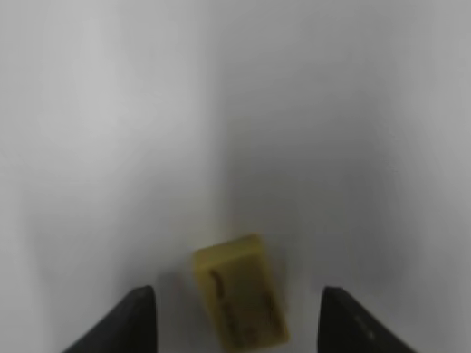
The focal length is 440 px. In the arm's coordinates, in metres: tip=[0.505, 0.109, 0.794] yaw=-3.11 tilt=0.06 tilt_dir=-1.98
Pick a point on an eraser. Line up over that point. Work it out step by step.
Eraser: pixel (240, 295)
Going straight down, the gripper lands at: (236, 312)
Offset right in the picture ≈ 0.001 m
Offset up in the picture ≈ 0.006 m
Picture right, in the arm's axes = (cos(yaw), sin(yaw)) = (cos(-3.11), sin(-3.11)) = (-1.000, -0.032)
Picture up, in the arm's axes = (-sin(yaw), cos(yaw)) = (0.032, -1.000)
Move = offset right * picture right + offset up * picture up = 0.001 * (-1.000, -0.032) + 0.006 * (0.032, -1.000) = (-0.001, -0.006) m
Goal = tip + move = (0.505, 0.109) + (-0.001, -0.006) = (0.504, 0.103) m
Distance to move = sqrt((-0.001)^2 + (-0.006)^2) = 0.006 m
Lined up already (within 0.02 m)? 0.006 < 0.02, so yes
